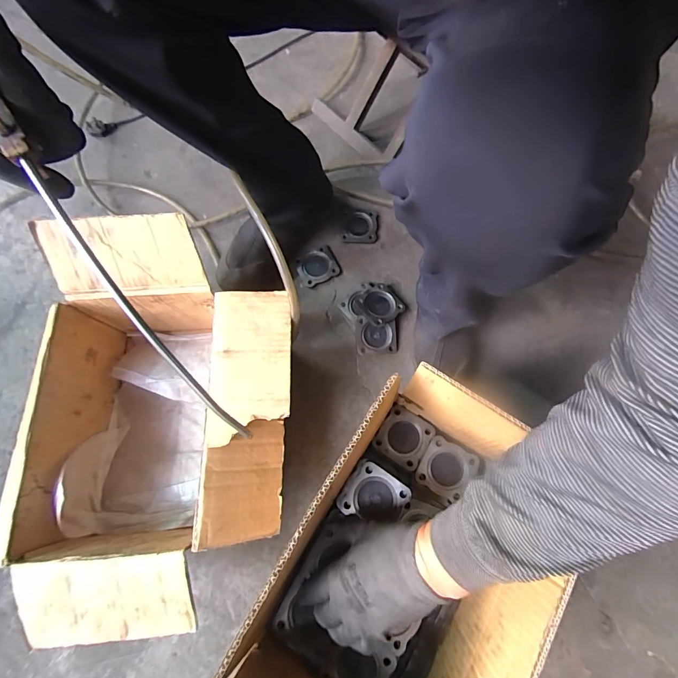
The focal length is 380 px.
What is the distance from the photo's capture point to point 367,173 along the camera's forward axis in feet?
2.399

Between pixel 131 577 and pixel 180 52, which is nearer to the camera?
pixel 180 52

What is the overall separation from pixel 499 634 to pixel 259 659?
244 millimetres

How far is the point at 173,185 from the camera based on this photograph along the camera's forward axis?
720 mm

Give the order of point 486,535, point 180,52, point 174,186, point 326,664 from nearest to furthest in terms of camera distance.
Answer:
point 486,535 → point 180,52 → point 326,664 → point 174,186

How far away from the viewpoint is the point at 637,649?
51.4cm

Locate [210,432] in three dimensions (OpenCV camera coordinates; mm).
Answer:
(-152, 112, 463)

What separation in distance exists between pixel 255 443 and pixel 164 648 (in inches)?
13.67

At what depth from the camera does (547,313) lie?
0.649 meters

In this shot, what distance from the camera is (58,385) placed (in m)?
0.506

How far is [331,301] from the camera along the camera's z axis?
672 millimetres

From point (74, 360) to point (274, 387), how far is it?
0.938 feet

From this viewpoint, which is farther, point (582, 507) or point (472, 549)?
point (472, 549)

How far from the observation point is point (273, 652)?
41.7 cm

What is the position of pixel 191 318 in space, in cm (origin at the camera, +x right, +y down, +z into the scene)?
(-22.8, -3.3, 60.0)

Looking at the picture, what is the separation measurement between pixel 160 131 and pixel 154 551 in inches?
28.44

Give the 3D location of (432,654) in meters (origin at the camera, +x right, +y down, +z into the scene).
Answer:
(0.116, 0.387, 0.463)

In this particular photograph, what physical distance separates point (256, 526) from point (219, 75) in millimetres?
531

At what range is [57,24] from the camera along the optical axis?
33.0 centimetres

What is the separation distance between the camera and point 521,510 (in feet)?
0.841

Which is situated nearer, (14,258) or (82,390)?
(82,390)

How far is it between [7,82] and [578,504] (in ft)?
1.394

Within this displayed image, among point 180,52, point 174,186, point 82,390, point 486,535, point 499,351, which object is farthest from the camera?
point 174,186
